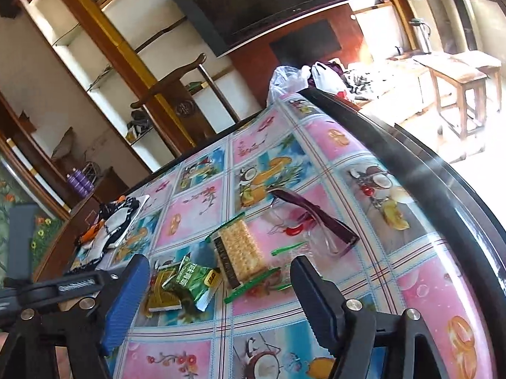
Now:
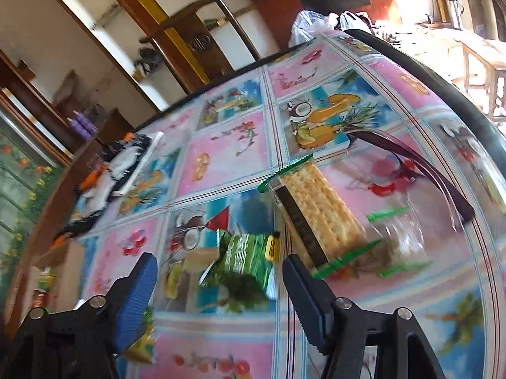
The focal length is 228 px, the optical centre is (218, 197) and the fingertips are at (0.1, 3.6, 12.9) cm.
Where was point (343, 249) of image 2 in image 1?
[251, 275]
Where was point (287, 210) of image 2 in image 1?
[219, 252]
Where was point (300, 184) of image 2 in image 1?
[230, 235]
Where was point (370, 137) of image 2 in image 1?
[282, 195]
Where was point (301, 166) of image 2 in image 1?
[233, 221]
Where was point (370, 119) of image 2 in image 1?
[295, 177]
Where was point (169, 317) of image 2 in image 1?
[145, 330]
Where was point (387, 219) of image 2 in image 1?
[286, 251]
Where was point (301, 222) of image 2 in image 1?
[226, 260]
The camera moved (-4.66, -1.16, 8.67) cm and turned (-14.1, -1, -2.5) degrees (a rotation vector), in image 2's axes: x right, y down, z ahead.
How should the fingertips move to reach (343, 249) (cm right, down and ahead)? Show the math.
In image 1: (251, 275)
Lens distortion: too large to triangulate
Estimated depth ≈ 12.7 cm
Right of the camera ≈ 8.0 cm
Down from the camera ≈ 3.3 cm
Offset = (right, down, depth) - fingertips = (8.0, 3.3, 12.7) - (0.1, 3.6, 12.9) = (7.9, -0.3, -0.2) cm
Between the fingers? no
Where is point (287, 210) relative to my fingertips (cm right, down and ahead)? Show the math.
In image 1: (219, 252)
Lens distortion: small
Without the rotation = (219, 252) rotated by (14.1, 1, 2.5) degrees = (222, 195)
Shift in x = 222 - 287 = -65 px
Pixels from centre = 222 - 218 = 4 px
Depth = (focal length * move right - pixels from centre * move ahead) / shift = (228 * (-4.66) - 4 * 8.67) / (-65) = (-1062.48 - 34.68) / (-65) = -1097.16 / (-65) = 16.9 cm
Right of the camera ≈ 5.3 cm
Down from the camera ≈ 1.0 cm
Offset = (right, down, depth) - fingertips = (5.3, 1.0, 16.9) - (0.1, 3.6, 12.9) = (5.2, -2.6, 4.0) cm
Between the fingers? no
